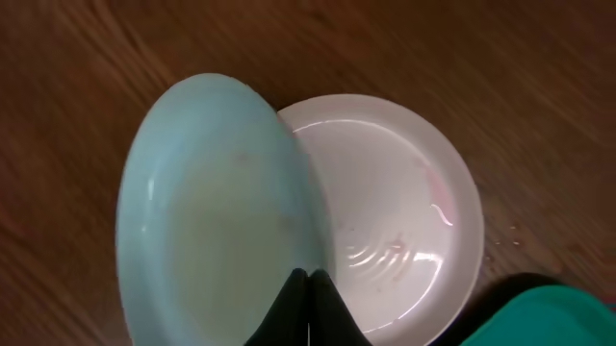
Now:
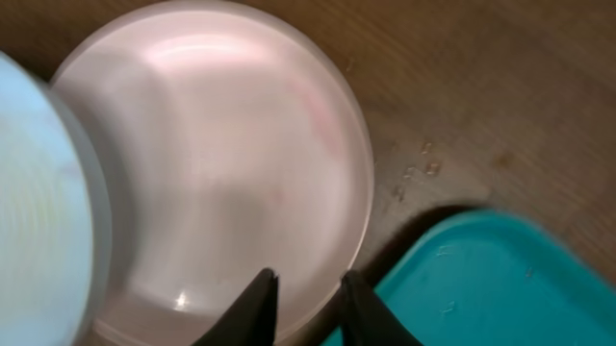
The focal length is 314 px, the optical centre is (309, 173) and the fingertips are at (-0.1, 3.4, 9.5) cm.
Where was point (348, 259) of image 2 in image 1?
[460, 303]
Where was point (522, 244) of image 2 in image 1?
[591, 316]
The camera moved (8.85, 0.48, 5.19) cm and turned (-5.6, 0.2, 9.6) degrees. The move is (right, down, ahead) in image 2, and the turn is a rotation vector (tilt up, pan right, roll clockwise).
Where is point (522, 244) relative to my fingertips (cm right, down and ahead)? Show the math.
Same point in image 1: (591, 316)
Lens distortion: small
Corrected for the turn = (591, 316) rotated by (5.6, -0.2, -9.6) degrees = (597, 234)
Parallax in x = 597 - 522 = 75 px
Pixels from centre = 597 - 309 = 288 px
Depth = (focal length * move right - pixels from centre * move ahead) / parallax = (314 * 8.85 - 288 * 5.19) / 75 = (2778.9 - 1494.72) / 75 = 1284.18 / 75 = 17.1 cm
Right of the camera = (x - centre x) * depth / focal length = (522 - 309) * 17.1 / 314 = 11.6 cm
Down from the camera = (y - centre y) * depth / focal length = (244 - 173) * 17.1 / 314 = 3.9 cm
From the fingertips = (right, down, depth) - fingertips = (11.6, 3.9, 17.1) - (-0.1, 3.4, 9.5) = (11.7, 0.5, 7.6) cm
Between the fingers? no
